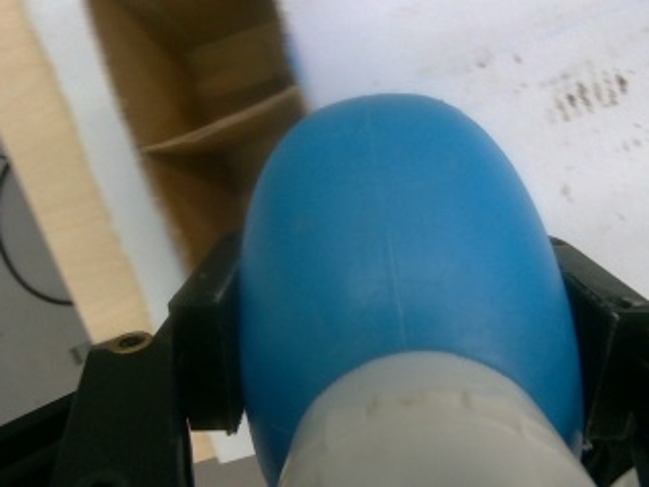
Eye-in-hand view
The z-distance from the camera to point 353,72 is 38.9 centimetres.
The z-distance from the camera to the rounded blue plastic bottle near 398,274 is 6.9 centimetres.
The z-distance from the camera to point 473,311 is 6.7 centimetres.
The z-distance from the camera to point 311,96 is 39.5 centimetres.
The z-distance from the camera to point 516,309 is 6.9 centimetres.
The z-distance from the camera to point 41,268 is 119.6 centimetres.
